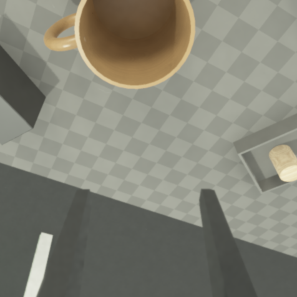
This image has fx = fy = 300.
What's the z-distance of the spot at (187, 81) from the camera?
35.7 cm
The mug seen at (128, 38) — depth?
31.6 cm
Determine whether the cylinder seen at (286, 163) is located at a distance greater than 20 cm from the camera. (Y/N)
Y
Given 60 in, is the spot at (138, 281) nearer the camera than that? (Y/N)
N
